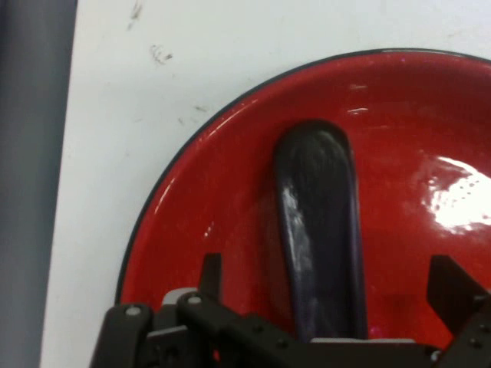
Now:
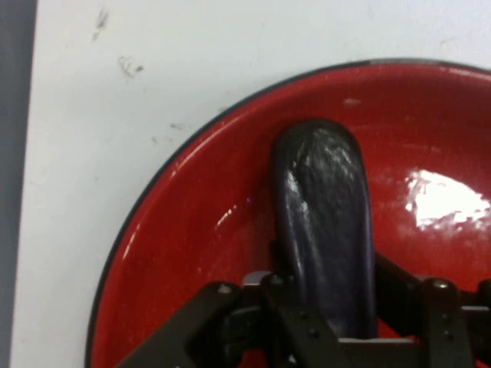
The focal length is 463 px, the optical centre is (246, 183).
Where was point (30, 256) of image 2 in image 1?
[66, 222]
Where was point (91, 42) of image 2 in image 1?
[126, 32]
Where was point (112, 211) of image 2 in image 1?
[140, 183]
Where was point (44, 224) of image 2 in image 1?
[79, 194]
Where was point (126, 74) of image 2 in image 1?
[157, 61]
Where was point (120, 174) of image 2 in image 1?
[149, 151]
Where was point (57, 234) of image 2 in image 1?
[90, 203]
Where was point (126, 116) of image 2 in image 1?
[156, 99]
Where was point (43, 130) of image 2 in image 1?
[81, 110]
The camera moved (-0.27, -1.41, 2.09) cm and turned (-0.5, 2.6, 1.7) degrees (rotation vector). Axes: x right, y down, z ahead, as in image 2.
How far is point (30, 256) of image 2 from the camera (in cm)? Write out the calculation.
Same point in image 1: (66, 222)
Lens distortion: small
Corrected for the turn = (66, 222) rotated by (0.5, -2.6, -1.7) degrees = (43, 224)
Parallax in y = 224 - 256 = -32 px
Pixels from centre = 224 - 183 = 41 px
Depth = (focal length × move down - pixels from centre × move ahead) / parallax = (463 × (-1.41) - 41 × 2.09) / (-32) = (-652.83 - 85.69) / (-32) = -738.52 / (-32) = 23.1 cm
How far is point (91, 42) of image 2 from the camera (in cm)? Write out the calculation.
Same point in image 1: (126, 32)
Lens distortion: small
Corrected for the turn = (126, 32) rotated by (0.5, -2.6, -1.7) degrees = (98, 29)
Parallax in y = 29 - 42 = -13 px
Pixels from centre = 29 - 183 = -154 px
Depth = (focal length × move down - pixels from centre × move ahead) / parallax = (463 × (-1.41) - (-154) × 2.09) / (-13) = (-652.83 - (-321.86)) / (-13) = -330.97 / (-13) = 25.5 cm
